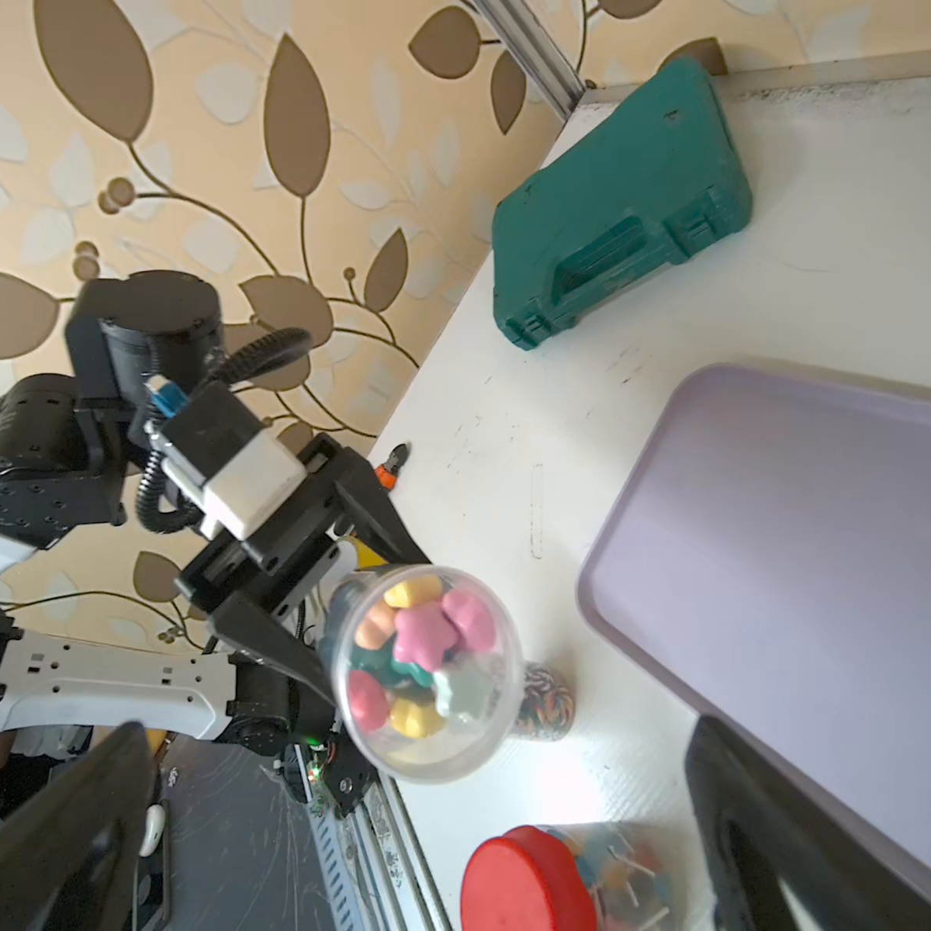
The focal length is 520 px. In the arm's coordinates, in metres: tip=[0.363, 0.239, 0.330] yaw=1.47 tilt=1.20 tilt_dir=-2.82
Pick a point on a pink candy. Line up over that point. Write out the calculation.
Pink candy: at (463, 606)
Going straight down, the gripper lands at: (840, 786)
Offset right in the picture ≈ -0.037 m
Offset up in the picture ≈ 0.046 m
Picture right, in the arm's axes = (cos(yaw), sin(yaw)) = (cos(1.47), sin(1.47)) = (0.101, 0.995)
Picture up, in the arm's axes = (-sin(yaw), cos(yaw)) = (-0.995, 0.101)
Move = offset right · picture right + offset up · picture up = -0.037 · (0.101, 0.995) + 0.046 · (-0.995, 0.101) = (-0.050, -0.032) m
Goal = tip + move = (0.363, 0.239) + (-0.050, -0.032) = (0.313, 0.207) m
Distance to move = √((-0.050)² + (-0.032)²) = 0.059 m
Lined up to begin with (within 0.02 m)? 0.059 ≥ 0.02, so no
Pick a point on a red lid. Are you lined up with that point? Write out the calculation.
Red lid: at (525, 890)
Going straight down, the gripper lands at: (840, 786)
Offset right in the picture ≈ -0.123 m
Offset up in the picture ≈ -0.043 m
Picture right, in the arm's axes = (cos(yaw), sin(yaw)) = (cos(1.47), sin(1.47)) = (0.101, 0.995)
Picture up, in the arm's axes = (-sin(yaw), cos(yaw)) = (-0.995, 0.101)
Move = offset right · picture right + offset up · picture up = -0.123 · (0.101, 0.995) + (-0.043) · (-0.995, 0.101) = (0.030, -0.127) m
Goal = tip + move = (0.363, 0.239) + (0.030, -0.127) = (0.393, 0.112) m
Distance to move = √(0.030² + (-0.127)²) = 0.130 m
Lined up (within 0.02 m)? 0.130 ≥ 0.02, so no
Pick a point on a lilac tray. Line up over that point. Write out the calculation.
Lilac tray: at (861, 564)
Going straight down, the gripper lands at: (840, 786)
Offset right in the picture ≈ 0.048 m
Offset up in the picture ≈ 0.104 m
Picture right, in the arm's axes = (cos(yaw), sin(yaw)) = (cos(1.47), sin(1.47)) = (0.101, 0.995)
Picture up, in the arm's axes = (-sin(yaw), cos(yaw)) = (-0.995, 0.101)
Move = offset right · picture right + offset up · picture up = 0.048 · (0.101, 0.995) + 0.104 · (-0.995, 0.101) = (-0.099, 0.058) m
Goal = tip + move = (0.363, 0.239) + (-0.099, 0.058) = (0.264, 0.297) m
Distance to move = √((-0.099)² + 0.058²) = 0.115 m
Lined up to begin with (within 0.02 m)? 0.115 ≥ 0.02, so no
